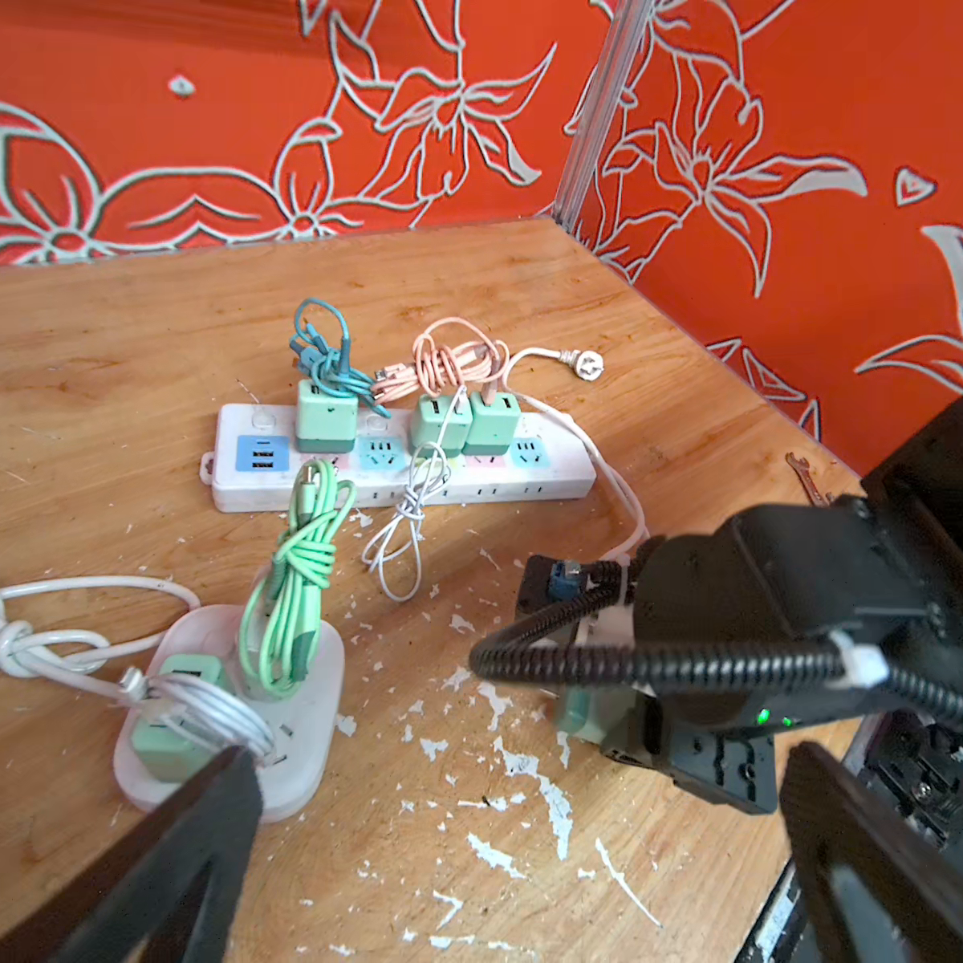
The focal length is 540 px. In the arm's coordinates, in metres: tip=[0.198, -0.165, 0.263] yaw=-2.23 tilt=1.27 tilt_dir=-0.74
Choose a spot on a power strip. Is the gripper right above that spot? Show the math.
Power strip: at (253, 463)
Going straight down, the gripper lands at: (372, 954)
Gap right in the picture ≈ -0.133 m
Gap up in the picture ≈ 0.247 m
Picture right, in the arm's axes = (cos(yaw), sin(yaw)) = (cos(-2.23), sin(-2.23)) = (-0.612, -0.790)
Picture up, in the arm's axes = (-sin(yaw), cos(yaw)) = (0.790, -0.612)
Move = gap right * picture right + gap up * picture up = -0.133 * (-0.612, -0.790) + 0.247 * (0.790, -0.612) = (0.277, -0.046) m
Goal = tip + move = (0.198, -0.165) + (0.277, -0.046) = (0.475, -0.211) m
Length of the move = sqrt(0.277^2 + (-0.046)^2) = 0.281 m
Lined up (within 0.02 m)? 0.281 >= 0.02, so no
